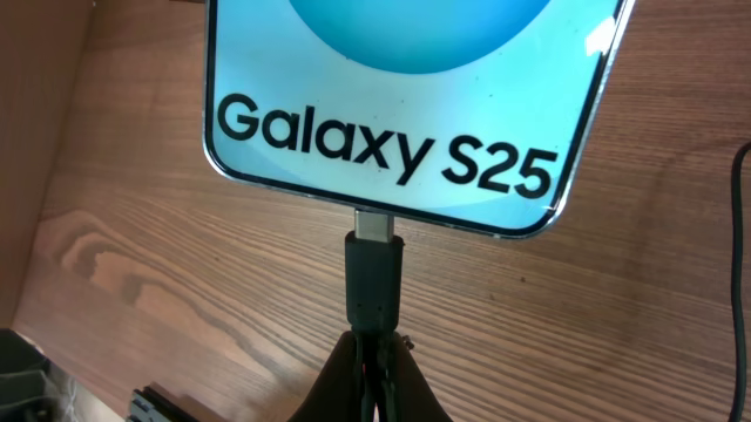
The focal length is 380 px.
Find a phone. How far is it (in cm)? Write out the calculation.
Position in the image: (400, 107)
Endpoints: (205, 118), (593, 118)
Size in pixels = 593 - 205 = 388 px
Actual size ≈ 7.0 cm
Distance = focal length * actual size / size in pixels = 380 * 7.0 / 388 = 6.9 cm
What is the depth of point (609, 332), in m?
0.266
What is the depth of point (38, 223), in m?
0.672
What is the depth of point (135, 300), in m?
0.514
